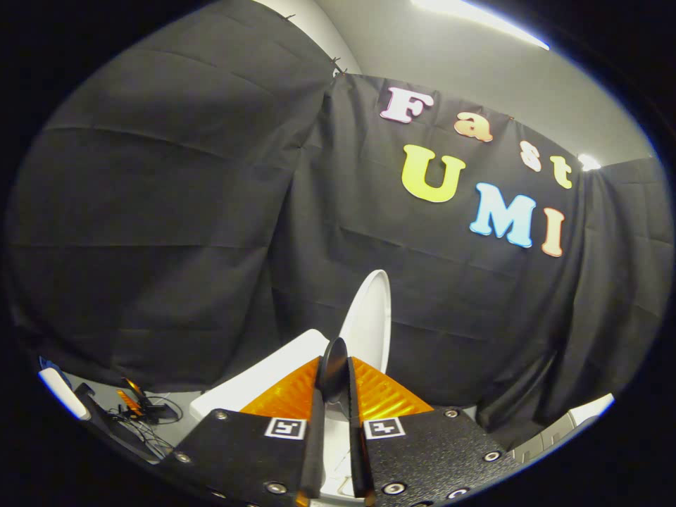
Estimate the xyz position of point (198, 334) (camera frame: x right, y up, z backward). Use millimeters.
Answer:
(-516, -331, -687)

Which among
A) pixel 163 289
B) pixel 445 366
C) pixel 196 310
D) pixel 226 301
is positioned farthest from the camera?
pixel 445 366

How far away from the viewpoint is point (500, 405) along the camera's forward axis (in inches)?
29.71

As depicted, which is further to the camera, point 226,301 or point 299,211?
point 299,211

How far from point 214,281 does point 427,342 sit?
96.4 centimetres

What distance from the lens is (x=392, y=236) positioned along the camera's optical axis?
40.23 inches

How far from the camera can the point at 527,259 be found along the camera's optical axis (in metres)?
0.91

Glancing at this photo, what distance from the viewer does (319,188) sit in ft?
3.35

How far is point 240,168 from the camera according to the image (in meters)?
0.76

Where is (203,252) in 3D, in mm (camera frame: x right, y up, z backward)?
(-462, 9, -697)

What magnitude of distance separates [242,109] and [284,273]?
830 mm

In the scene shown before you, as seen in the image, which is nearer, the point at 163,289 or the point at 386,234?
the point at 163,289

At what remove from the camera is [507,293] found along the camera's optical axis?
2.999 feet

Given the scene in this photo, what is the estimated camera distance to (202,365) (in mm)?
694

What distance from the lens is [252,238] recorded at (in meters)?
0.88

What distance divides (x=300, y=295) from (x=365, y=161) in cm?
79.5

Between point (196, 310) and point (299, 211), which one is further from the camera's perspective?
point (299, 211)

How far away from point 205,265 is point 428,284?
0.92m

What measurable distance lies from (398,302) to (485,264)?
48.0cm

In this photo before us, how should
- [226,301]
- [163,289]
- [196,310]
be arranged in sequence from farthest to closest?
[226,301] > [196,310] > [163,289]

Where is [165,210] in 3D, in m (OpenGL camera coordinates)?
(-0.526, 0.156, -0.553)

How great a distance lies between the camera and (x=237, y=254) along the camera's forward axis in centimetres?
82.4

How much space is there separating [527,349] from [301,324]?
127.4 centimetres
